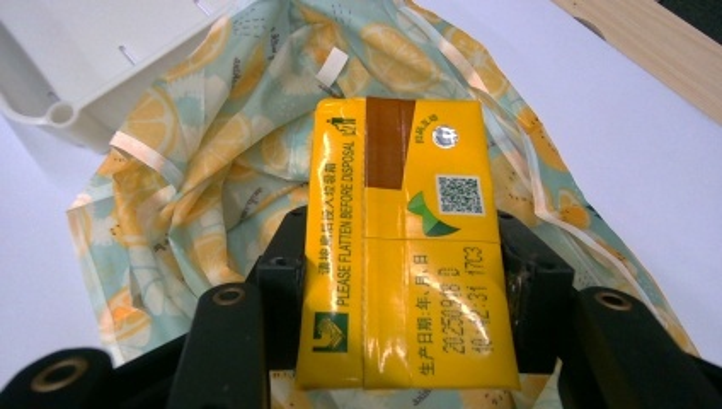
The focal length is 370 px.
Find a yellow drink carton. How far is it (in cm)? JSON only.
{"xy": [407, 328], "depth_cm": 7.2}
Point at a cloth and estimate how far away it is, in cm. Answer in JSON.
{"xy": [196, 184], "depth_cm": 18.4}
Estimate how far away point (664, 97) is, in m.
0.257
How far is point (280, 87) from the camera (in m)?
0.204
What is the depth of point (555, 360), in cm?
7.5
